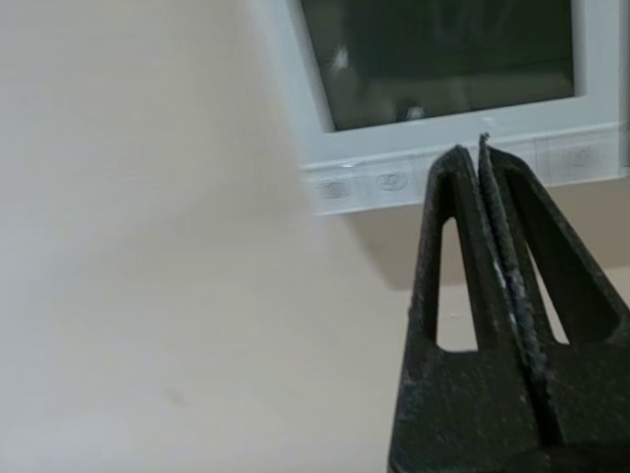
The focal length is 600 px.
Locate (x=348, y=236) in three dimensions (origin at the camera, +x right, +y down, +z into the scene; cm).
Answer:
(1.1, 0.0, 18.8)

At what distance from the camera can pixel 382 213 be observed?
0.592 feet

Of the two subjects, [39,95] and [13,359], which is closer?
[39,95]

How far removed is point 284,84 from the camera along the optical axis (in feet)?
0.473

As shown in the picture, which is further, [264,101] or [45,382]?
[45,382]

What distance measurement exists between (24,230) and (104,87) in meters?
0.065

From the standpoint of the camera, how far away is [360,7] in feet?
0.430

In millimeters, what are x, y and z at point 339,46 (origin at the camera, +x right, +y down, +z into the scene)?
(6, -44, 137)

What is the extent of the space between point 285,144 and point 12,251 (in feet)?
0.350

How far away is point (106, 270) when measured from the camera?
8.42 inches

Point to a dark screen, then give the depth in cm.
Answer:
(444,4), 12.7 cm

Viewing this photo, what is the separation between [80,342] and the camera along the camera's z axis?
0.237 meters

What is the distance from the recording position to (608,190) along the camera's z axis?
16.2 centimetres

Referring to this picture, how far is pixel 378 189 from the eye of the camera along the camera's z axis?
0.156 metres

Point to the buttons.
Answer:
(389, 183)

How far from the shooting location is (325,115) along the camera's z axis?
0.147 meters

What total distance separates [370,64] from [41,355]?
0.179 metres

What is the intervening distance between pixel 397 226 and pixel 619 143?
0.230 ft
